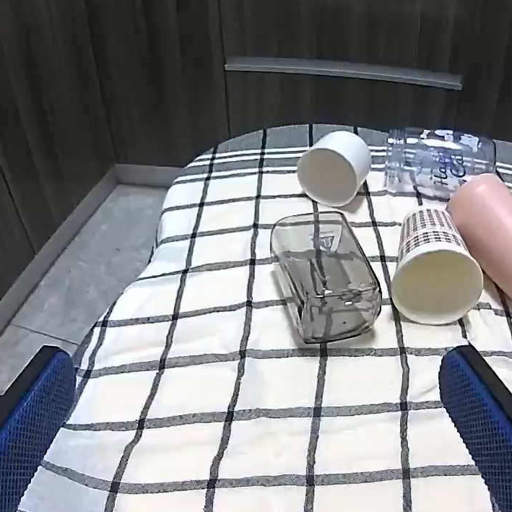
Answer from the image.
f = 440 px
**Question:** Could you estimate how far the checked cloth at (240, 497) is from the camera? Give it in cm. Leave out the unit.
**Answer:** 23.3

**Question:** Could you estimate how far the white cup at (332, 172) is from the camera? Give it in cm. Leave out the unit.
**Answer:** 44.9

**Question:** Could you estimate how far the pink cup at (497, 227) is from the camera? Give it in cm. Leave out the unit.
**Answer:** 34.9

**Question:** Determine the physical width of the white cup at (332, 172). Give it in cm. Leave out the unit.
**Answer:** 6.5

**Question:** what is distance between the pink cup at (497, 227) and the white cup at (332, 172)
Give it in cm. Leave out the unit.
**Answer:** 17.6

